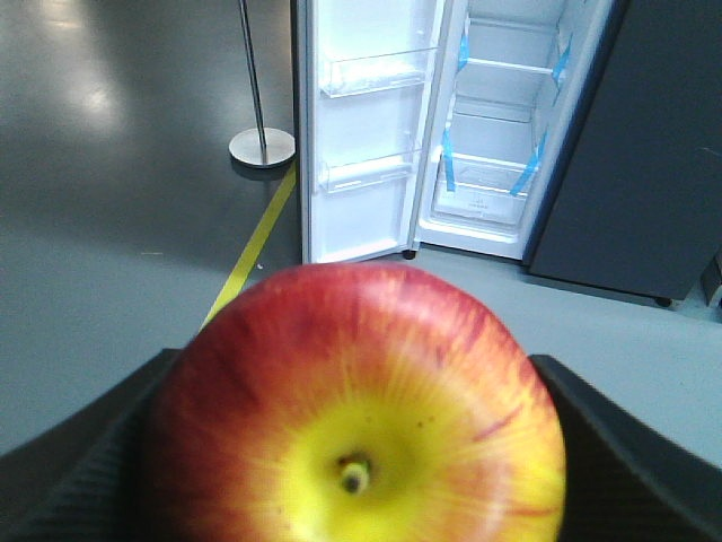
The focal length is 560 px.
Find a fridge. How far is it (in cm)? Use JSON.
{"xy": [437, 106], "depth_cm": 148.2}
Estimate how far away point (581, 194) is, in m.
1.539
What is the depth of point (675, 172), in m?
1.436
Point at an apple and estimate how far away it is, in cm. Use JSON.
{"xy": [354, 403], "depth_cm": 8.6}
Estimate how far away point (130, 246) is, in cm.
183.7
